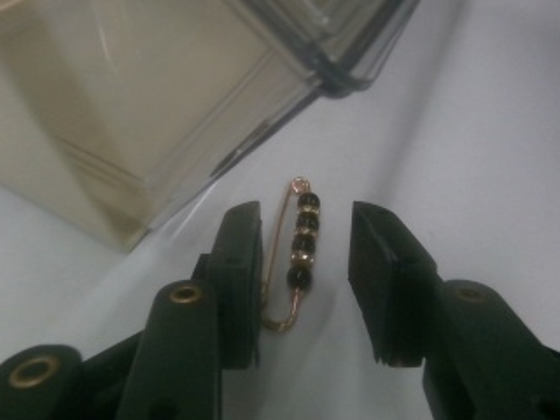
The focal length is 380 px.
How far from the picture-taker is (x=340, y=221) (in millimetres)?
133

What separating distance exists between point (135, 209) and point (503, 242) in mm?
127

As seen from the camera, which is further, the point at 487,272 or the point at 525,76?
the point at 525,76

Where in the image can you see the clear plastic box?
[118, 105]

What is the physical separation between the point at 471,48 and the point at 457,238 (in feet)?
0.439

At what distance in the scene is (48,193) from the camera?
0.104m

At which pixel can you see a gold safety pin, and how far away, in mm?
(300, 251), 120 mm

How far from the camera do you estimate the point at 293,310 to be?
112 mm

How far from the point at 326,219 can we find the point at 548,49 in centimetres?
19.5

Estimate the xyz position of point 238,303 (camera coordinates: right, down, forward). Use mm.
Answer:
(-8, 18, 72)

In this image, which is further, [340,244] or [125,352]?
[340,244]

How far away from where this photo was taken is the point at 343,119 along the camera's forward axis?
16.4 centimetres

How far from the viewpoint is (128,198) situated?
0.106 meters

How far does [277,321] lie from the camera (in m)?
0.109

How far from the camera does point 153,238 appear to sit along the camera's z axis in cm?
11.8

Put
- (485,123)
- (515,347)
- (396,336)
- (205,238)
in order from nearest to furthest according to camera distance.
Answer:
(515,347) → (396,336) → (205,238) → (485,123)

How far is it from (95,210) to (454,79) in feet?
0.587

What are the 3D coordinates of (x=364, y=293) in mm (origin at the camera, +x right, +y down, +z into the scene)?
(19, 19, 88)

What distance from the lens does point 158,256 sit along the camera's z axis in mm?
115
